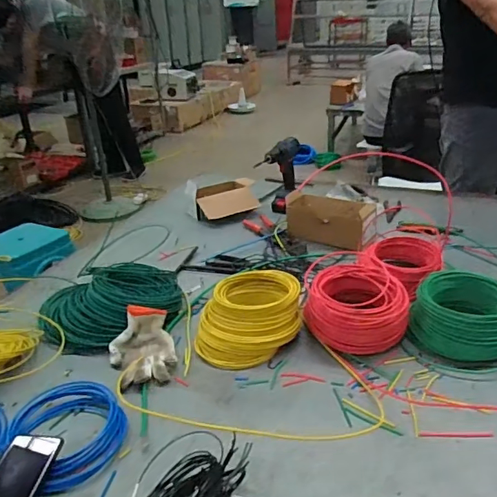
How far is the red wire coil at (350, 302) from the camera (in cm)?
91.3
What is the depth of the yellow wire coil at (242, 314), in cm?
90.9
